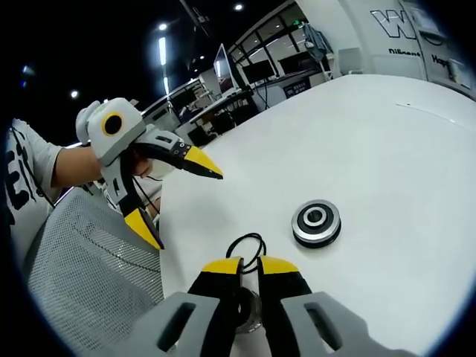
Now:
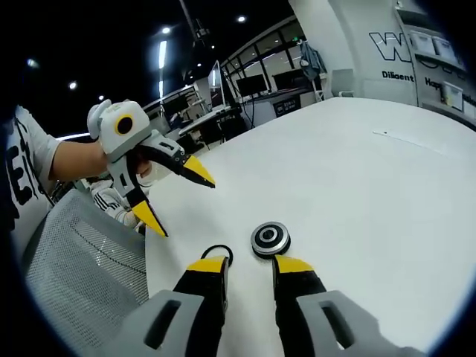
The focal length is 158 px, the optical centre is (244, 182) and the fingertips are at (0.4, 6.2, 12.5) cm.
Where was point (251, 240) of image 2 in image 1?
[293, 225]
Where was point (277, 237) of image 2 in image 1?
[327, 220]
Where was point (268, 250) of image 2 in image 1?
[314, 237]
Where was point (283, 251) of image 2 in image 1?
[333, 237]
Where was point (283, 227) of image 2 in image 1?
[333, 207]
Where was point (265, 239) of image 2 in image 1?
[311, 222]
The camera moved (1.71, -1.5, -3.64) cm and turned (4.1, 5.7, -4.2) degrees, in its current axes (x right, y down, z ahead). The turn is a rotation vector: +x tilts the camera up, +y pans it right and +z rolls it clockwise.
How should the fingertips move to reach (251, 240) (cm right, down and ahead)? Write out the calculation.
In image 1: (293, 225)
Lens distortion: small
Corrected for the turn = (293, 225) rotated by (-4.1, -5.7, 4.2) degrees = (273, 239)
Disparity in x = 273 − 251 = 22 px
Pixels from centre = 273 − 244 = 29 px
Depth = (focal length × move right − pixels from centre × move ahead) ÷ disparity = (158 × 1.71 − 29 × (-3.64)) ÷ 22 = (270.18 − (-105.56)) ÷ 22 = 375.74 ÷ 22 = 17.1 cm
Right of the camera ≈ 0.8 cm
Down from the camera ≈ 6.6 cm
Offset = (right, down, depth) − fingertips = (0.8, 6.6, 17.1) − (0.4, 6.2, 12.5) = (0.4, 0.4, 4.6) cm
Between the fingers? no
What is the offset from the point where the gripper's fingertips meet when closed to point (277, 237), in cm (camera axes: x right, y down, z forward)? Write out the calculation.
In image 1: (327, 220)
Lens distortion: too large to triangulate
Depth ≈ 15.3 cm
Right of the camera ≈ 3.4 cm
Down from the camera ≈ 5.7 cm
Offset = (right, down, depth) − fingertips = (3.4, 5.7, 15.3) − (0.4, 6.2, 12.5) = (3.0, -0.5, 2.8) cm
Between the fingers? no
